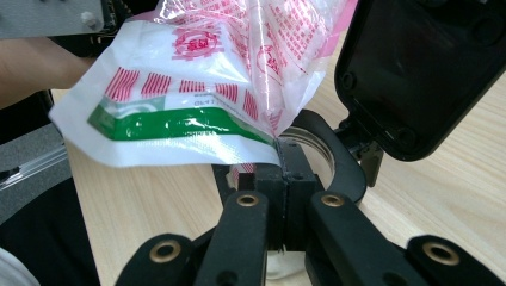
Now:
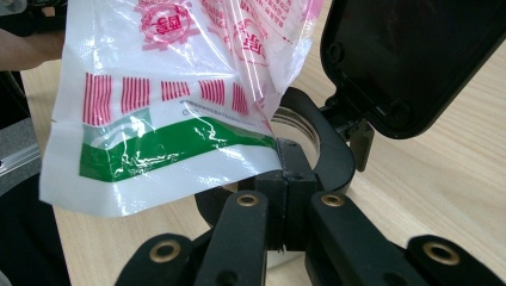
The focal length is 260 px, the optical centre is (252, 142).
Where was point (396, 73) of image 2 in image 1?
[403, 103]
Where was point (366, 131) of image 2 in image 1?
[377, 151]
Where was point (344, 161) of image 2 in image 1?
[356, 179]
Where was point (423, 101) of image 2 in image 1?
[426, 129]
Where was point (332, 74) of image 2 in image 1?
[345, 99]
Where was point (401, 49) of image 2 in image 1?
[407, 83]
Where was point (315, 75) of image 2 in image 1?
[327, 93]
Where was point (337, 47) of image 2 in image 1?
[350, 76]
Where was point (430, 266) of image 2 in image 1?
on the gripper
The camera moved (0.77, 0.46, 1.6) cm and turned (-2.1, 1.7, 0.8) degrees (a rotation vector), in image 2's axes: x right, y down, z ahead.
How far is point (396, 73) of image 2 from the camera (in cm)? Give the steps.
In image 1: (403, 103)
Lens distortion: small
Corrected for the turn = (403, 103) rotated by (2.1, -1.7, -0.8) degrees = (393, 92)
Shift in y = 92 - 73 = 19 px
Pixels from centre = 92 - 142 = -50 px
Depth = (focal length * move down - pixels from centre * move ahead) / shift = (260 * 0.46 - (-50) * 1.6) / 19 = (119.6 - (-80)) / 19 = 199.6 / 19 = 10.5 cm
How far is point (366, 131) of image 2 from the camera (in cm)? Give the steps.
In image 1: (377, 151)
Lens distortion: small
Corrected for the turn = (377, 151) rotated by (2.1, -1.7, -0.8) degrees = (368, 140)
Shift in y = 140 - 131 = 9 px, too small to triangulate
Depth ≈ 13.8 cm
